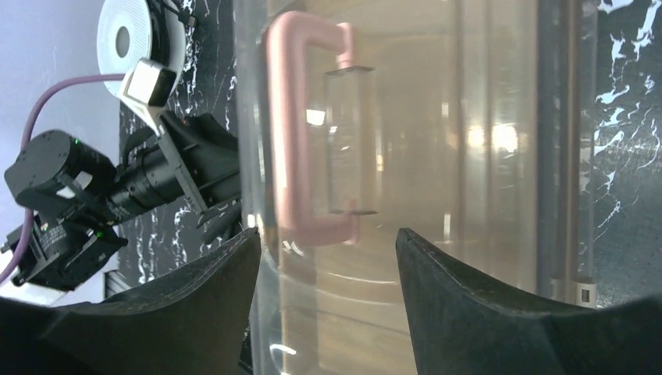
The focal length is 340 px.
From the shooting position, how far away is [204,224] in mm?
616

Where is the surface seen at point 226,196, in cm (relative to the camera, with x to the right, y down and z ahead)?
(-10.1, 0.5, 32.4)

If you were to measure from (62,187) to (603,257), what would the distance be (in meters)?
0.48

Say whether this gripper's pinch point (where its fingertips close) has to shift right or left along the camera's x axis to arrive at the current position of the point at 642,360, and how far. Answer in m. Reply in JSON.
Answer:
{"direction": "right", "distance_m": 0.035}

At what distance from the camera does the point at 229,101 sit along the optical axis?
556 mm

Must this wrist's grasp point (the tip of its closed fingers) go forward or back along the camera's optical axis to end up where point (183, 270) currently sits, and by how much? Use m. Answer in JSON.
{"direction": "back", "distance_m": 0.056}

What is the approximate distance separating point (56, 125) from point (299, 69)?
2.572 ft

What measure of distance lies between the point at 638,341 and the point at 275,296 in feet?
0.70

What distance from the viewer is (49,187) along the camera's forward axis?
291mm

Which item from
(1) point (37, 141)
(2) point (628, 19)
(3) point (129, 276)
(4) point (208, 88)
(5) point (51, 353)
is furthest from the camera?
(3) point (129, 276)

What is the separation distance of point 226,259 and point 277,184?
6.1 cm

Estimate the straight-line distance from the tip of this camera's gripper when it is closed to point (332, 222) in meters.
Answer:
0.03

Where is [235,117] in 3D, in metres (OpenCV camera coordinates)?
(-0.157, -0.120, 0.551)

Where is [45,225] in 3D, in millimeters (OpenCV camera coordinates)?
(-285, 34, 333)

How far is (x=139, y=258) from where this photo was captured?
0.76 meters

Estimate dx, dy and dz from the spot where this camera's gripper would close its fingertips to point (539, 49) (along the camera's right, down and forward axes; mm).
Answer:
(96, -83, 3)

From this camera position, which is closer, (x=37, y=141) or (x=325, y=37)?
(x=325, y=37)

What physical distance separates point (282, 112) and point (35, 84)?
0.77 metres

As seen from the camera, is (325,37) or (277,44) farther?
(325,37)

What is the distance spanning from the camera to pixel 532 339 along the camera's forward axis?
0.05 meters

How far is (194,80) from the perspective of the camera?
605 millimetres

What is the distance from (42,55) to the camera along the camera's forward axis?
0.66 metres

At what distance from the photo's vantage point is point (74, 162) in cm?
29.3

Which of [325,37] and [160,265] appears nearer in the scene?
[325,37]

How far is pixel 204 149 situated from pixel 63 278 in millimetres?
209

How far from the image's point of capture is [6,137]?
25.18 inches

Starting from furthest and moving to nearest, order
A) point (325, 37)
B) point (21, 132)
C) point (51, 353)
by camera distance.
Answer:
point (21, 132), point (325, 37), point (51, 353)
